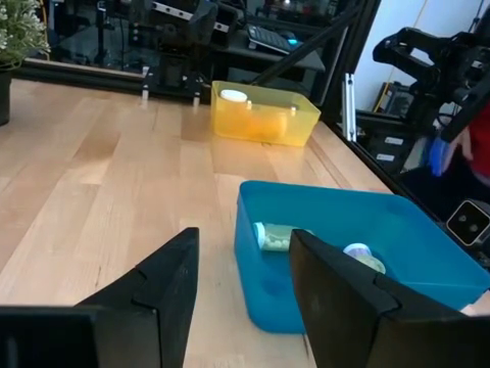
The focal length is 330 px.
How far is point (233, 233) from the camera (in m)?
0.355
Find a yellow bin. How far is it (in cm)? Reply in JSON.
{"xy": [260, 113], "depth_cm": 55.8}
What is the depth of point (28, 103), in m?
0.561
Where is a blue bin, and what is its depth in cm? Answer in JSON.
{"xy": [379, 220], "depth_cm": 35.6}
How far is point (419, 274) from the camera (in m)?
0.309
